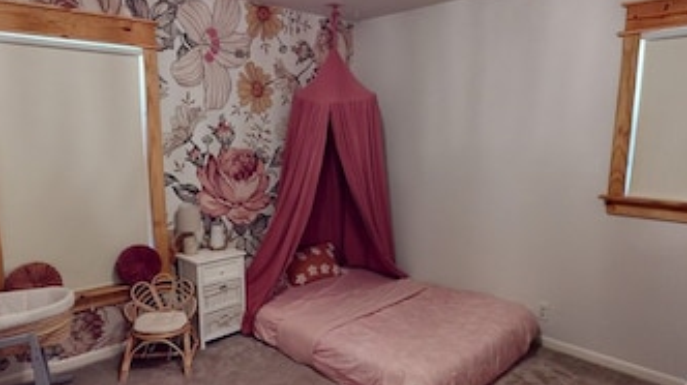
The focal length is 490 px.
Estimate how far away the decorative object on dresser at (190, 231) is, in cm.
339.1
